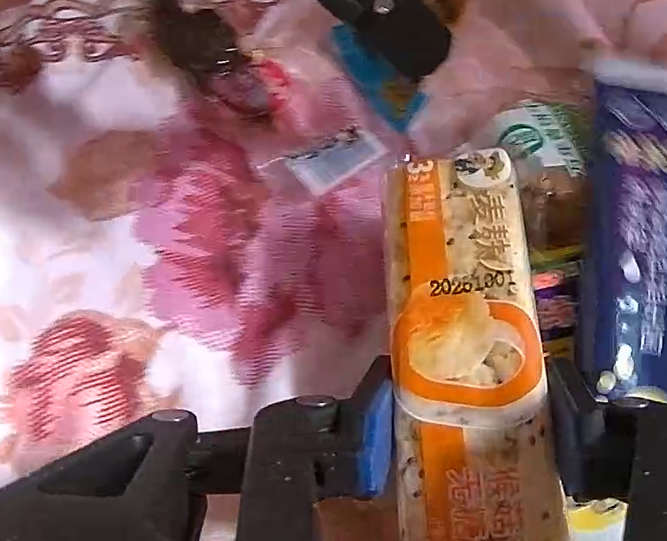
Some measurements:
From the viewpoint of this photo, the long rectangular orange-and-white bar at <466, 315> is 5.1 in away.
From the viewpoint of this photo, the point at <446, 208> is 5.6 in away.
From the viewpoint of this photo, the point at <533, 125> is 7.7 in away.
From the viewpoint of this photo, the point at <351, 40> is 9.9 in away.
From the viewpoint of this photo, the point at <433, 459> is 4.7 in away.
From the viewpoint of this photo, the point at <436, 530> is 4.5 in away.
